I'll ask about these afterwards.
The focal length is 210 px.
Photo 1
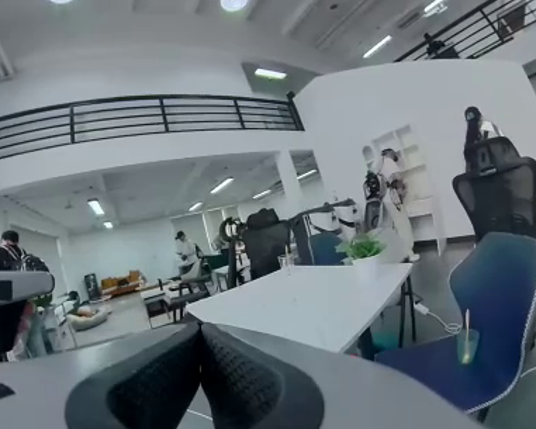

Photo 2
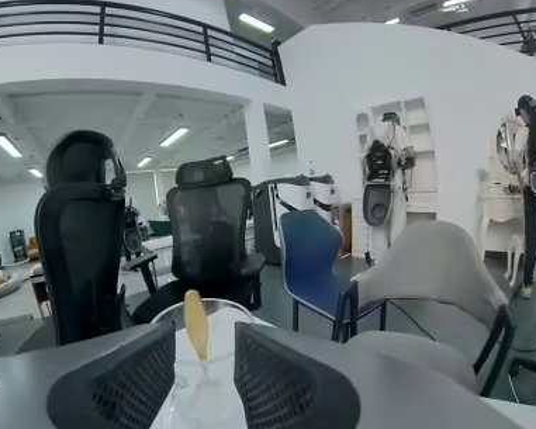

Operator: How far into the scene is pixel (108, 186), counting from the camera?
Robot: 0.43 meters from the camera.
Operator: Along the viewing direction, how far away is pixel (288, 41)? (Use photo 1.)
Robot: Roughly 5.33 meters.
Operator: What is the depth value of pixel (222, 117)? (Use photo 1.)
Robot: About 3.77 meters.
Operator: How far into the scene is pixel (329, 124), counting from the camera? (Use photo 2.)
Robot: Maybe 3.14 meters.
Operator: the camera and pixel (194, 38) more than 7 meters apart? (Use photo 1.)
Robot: no
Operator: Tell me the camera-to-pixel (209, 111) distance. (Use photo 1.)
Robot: Roughly 3.61 meters from the viewpoint.
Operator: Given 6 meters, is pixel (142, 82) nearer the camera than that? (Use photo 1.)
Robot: yes
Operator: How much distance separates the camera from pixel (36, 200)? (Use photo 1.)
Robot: It's about 2.60 meters away.
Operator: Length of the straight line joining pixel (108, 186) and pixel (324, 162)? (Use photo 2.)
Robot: roughly 3.20 meters
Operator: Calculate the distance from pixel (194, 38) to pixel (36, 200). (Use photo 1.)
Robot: That's roughly 4.75 meters.
